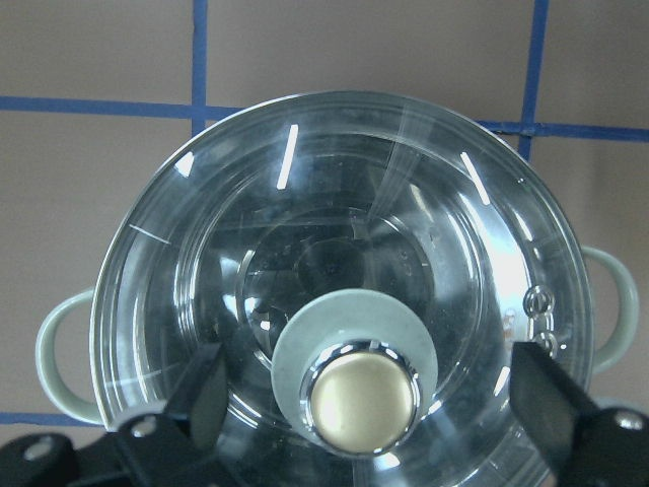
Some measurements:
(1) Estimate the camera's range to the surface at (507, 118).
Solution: 35.6cm
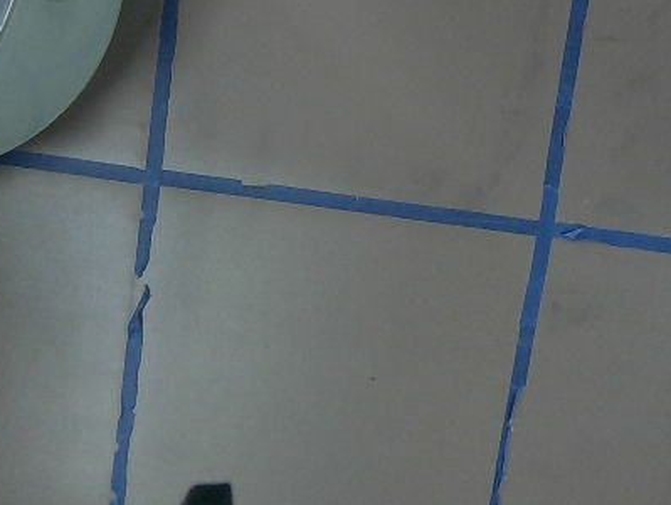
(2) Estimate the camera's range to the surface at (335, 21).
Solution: 46.2cm
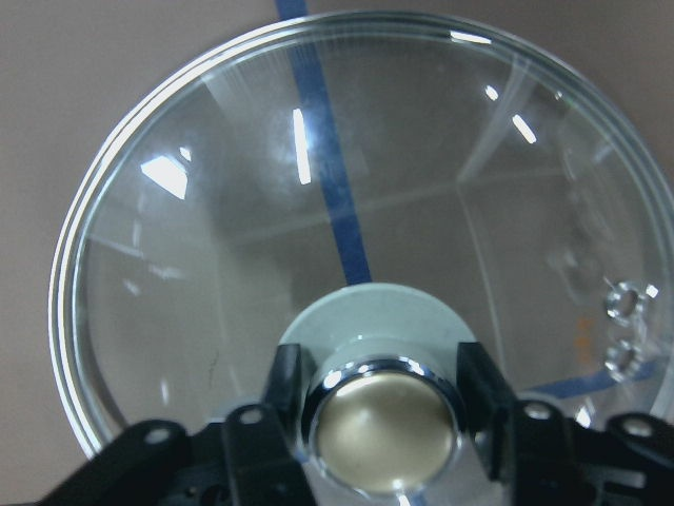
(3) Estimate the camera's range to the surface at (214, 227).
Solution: 19.3cm
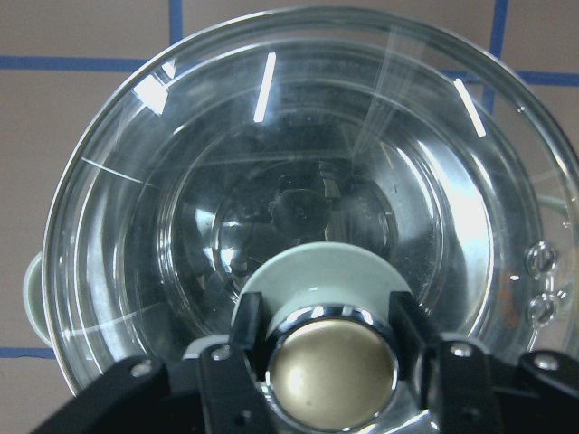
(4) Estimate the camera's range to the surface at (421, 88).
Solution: 19.2cm
